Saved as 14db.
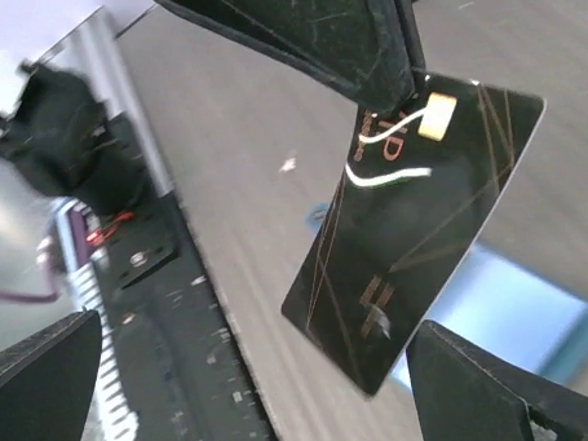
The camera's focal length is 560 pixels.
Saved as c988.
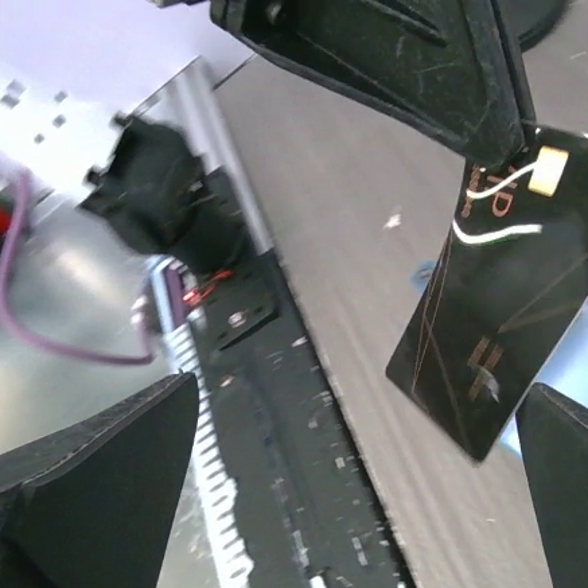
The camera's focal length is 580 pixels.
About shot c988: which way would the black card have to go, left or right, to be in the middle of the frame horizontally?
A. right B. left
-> B
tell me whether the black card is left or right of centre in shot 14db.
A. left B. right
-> B
